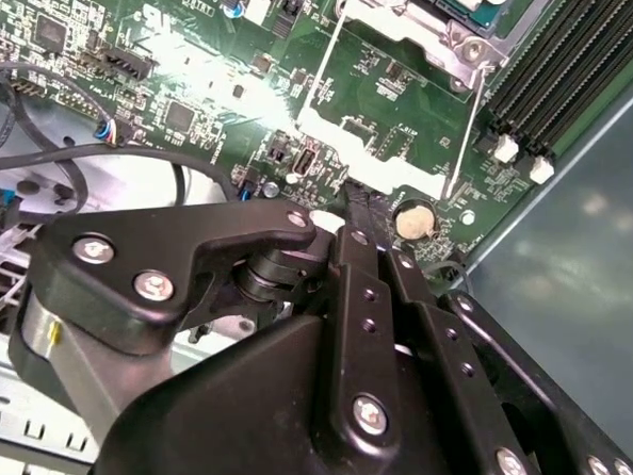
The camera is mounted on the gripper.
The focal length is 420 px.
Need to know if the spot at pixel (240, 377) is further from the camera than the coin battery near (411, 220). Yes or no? no
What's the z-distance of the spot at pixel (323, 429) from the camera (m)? 0.061
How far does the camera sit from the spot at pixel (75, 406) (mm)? 74
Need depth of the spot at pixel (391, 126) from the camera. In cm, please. 19.1
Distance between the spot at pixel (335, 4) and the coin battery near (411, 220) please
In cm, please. 10.4
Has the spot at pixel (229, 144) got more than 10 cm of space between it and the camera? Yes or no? yes
